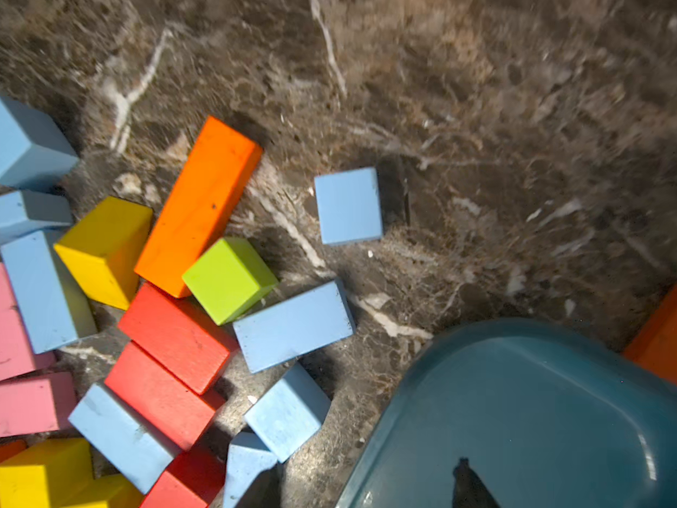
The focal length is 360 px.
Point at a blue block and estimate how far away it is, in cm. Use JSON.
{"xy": [305, 322], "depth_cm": 19.3}
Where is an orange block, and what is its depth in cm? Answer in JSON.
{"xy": [225, 155], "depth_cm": 19.1}
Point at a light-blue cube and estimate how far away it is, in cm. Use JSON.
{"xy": [19, 146], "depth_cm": 18.5}
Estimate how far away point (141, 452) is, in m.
0.204
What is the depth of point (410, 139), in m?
0.197
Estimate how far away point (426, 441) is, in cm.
20.1
